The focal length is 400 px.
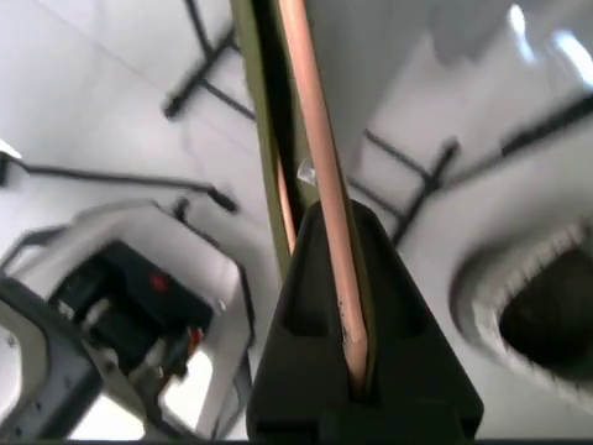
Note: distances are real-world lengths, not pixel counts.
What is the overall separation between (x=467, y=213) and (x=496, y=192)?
0.363ft

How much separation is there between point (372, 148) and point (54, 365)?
3.147 feet

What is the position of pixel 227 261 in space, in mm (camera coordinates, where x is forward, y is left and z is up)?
(844, 143, -81)

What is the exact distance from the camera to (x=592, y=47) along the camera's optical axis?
44.06 inches

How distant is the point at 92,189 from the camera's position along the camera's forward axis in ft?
3.620

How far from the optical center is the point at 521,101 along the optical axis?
1190 mm

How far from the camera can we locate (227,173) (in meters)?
1.131

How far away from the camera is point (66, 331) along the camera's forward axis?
41.3 cm

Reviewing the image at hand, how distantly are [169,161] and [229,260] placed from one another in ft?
1.424

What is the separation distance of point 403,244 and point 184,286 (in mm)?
604

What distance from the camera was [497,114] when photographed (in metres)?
1.182

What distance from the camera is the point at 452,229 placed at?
3.696 ft

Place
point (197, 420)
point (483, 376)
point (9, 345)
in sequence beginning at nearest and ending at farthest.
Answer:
1. point (9, 345)
2. point (197, 420)
3. point (483, 376)

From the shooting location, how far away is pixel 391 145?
45.57 inches

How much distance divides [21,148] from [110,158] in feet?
0.797

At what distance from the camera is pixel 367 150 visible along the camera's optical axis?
1.152 metres

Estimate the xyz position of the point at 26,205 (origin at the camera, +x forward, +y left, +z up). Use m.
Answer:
(1.083, 0.728, 0.045)

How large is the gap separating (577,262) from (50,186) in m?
1.417

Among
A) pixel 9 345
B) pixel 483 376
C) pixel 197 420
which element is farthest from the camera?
pixel 483 376

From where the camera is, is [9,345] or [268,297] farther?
[268,297]

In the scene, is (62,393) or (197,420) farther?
(197,420)

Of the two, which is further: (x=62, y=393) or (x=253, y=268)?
(x=253, y=268)

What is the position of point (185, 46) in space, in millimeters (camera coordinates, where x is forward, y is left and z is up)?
(1179, 325, 521)
